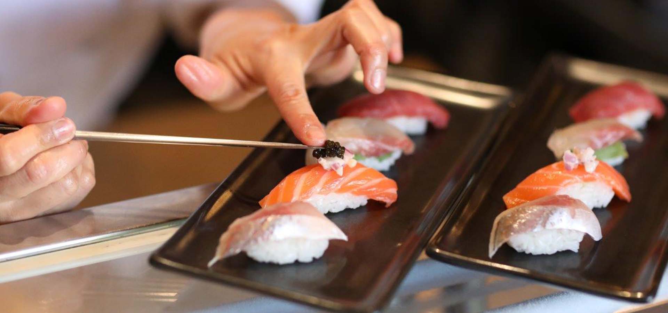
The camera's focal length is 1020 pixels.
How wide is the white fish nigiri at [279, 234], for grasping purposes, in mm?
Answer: 30mm
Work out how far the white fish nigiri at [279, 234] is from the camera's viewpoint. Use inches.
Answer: 19.5in
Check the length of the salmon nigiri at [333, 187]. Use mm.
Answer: 75mm
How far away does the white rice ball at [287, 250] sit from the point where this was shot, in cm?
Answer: 50.1cm
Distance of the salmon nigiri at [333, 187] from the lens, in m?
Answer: 0.550m
